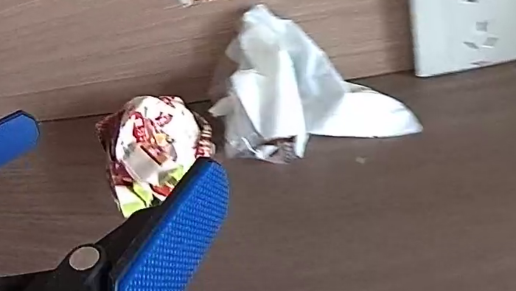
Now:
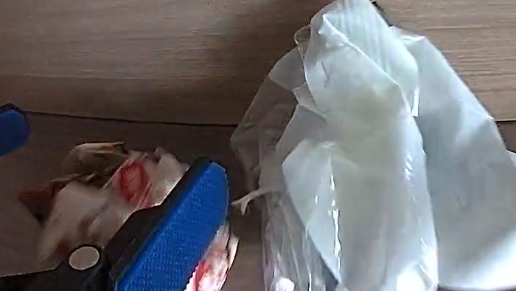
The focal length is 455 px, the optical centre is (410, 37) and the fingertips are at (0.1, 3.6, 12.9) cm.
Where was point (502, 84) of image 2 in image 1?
[346, 51]
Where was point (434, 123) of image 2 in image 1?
[297, 56]
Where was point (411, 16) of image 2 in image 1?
[288, 14]
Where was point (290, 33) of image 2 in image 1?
[234, 30]
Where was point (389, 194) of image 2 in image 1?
[279, 87]
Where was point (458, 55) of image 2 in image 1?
[317, 34]
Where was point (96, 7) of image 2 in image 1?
[139, 28]
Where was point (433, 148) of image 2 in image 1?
[298, 67]
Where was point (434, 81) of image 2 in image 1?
[295, 37]
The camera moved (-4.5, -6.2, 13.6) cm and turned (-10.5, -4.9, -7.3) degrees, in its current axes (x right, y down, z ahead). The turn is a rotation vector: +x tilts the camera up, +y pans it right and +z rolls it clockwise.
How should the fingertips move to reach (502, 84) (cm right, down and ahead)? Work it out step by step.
Same point in image 1: (346, 51)
Lens distortion: small
With the camera's turn undone = (346, 51) rotated by (10.5, 4.9, 7.3) degrees = (389, -38)
Parallax in y = -38 - 84 = -122 px
Pixels from centre = -38 - 37 = -75 px
Depth = (focal length * move down - pixels from centre * move ahead) / parallax = (455 * (-6.2) - (-75) * 13.6) / (-122) = (-2821 - (-1020)) / (-122) = -1801 / (-122) = 14.8 cm
Right of the camera = (x - centre x) * depth / focal length = (502 - 410) * 14.8 / 455 = 3.0 cm
Down from the camera = (y - centre y) * depth / focal length = (84 - 37) * 14.8 / 455 = 1.5 cm
From the fingertips = (right, down, depth) - fingertips = (3.0, 1.5, 14.8) - (0.1, 3.6, 12.9) = (2.9, -2.1, 1.9) cm
Between the fingers? no
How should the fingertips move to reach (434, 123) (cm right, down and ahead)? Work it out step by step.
Same point in image 1: (297, 56)
Lens distortion: small
With the camera's turn undone = (297, 56) rotated by (10.5, 4.9, 7.3) degrees = (340, -39)
Parallax in y = -39 - 123 = -162 px
Pixels from centre = -39 - 37 = -76 px
Depth = (focal length * move down - pixels from centre * move ahead) / parallax = (455 * (-6.2) - (-76) * 13.6) / (-162) = (-2821 - (-1033.6)) / (-162) = -1787.4 / (-162) = 11.0 cm
Right of the camera = (x - centre x) * depth / focal length = (434 - 410) * 11.0 / 455 = 0.6 cm
Down from the camera = (y - centre y) * depth / focal length = (123 - 37) * 11.0 / 455 = 2.1 cm
From the fingertips = (right, down, depth) - fingertips = (0.6, 2.1, 11.0) - (0.1, 3.6, 12.9) = (0.5, -1.5, -1.9) cm
Between the fingers? no
